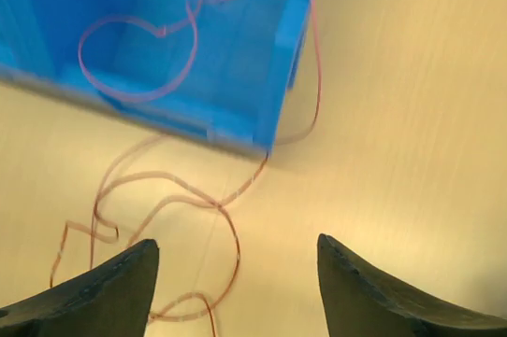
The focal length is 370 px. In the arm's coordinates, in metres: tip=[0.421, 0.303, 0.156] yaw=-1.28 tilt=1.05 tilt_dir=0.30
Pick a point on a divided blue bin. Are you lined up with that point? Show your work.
Divided blue bin: pixel (24, 21)
Spot straight below the gripper: (247, 252)
Error right in the picture ≈ -0.118 m
Error up in the picture ≈ 0.123 m
Picture right, in the arm's axes = (cos(yaw), sin(yaw)) = (cos(-1.28), sin(-1.28)) = (0.287, -0.958)
Picture up, in the arm's axes = (-sin(yaw), cos(yaw)) = (0.958, 0.287)
Move = error right × picture right + error up × picture up = -0.118 × (0.287, -0.958) + 0.123 × (0.958, 0.287) = (0.084, 0.148) m
Target = tip + move = (0.421, 0.303) + (0.084, 0.148) = (0.505, 0.451) m
Length of the move = √(0.084² + 0.148²) = 0.170 m
Lined up (within 0.02 m)? 0.170 ≥ 0.02, so no
